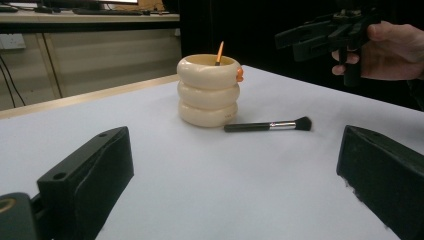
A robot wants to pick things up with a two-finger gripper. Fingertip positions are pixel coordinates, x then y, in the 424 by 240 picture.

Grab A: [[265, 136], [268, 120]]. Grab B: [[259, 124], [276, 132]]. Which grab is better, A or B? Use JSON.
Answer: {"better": "A", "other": "slips"}

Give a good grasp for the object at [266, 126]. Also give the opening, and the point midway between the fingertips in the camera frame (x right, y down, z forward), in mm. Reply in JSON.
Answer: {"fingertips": [[274, 120], [285, 135]], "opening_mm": 49, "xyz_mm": [111, 12, 358]}

